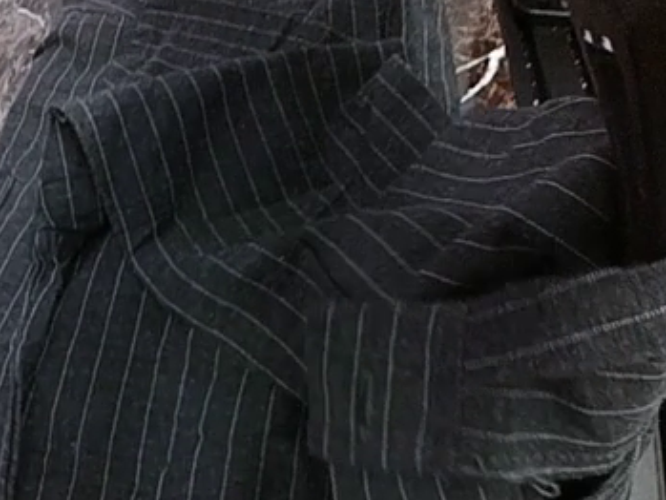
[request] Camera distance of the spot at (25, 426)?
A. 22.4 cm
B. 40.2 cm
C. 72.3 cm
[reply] A
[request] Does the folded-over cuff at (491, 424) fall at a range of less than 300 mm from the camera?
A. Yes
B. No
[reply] A
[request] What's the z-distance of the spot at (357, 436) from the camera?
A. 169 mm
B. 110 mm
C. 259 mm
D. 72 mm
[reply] A
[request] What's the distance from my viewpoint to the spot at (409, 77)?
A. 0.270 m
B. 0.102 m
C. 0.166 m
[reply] A
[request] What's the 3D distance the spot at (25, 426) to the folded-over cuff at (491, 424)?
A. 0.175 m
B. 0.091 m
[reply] A
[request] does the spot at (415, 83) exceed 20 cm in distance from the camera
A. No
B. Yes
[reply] B
